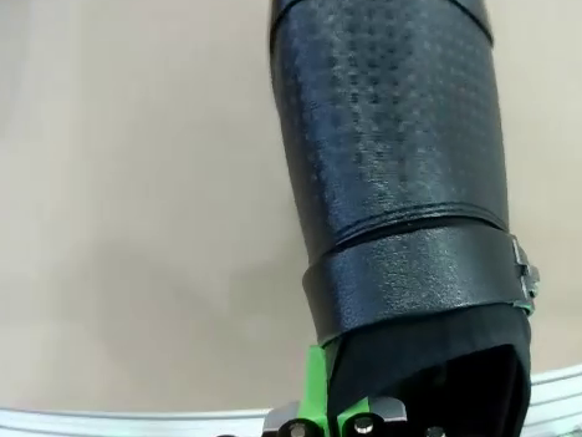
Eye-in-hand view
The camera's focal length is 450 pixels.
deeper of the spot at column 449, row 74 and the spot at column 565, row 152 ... The spot at column 565, row 152
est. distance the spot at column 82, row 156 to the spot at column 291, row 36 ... 175 millimetres
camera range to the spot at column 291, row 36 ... 131 millimetres
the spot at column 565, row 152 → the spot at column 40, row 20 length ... 336 millimetres
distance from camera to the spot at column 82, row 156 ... 252 millimetres
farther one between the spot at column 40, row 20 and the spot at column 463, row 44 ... The spot at column 40, row 20
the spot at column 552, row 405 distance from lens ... 436 millimetres
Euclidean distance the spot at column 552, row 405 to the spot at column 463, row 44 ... 484 millimetres
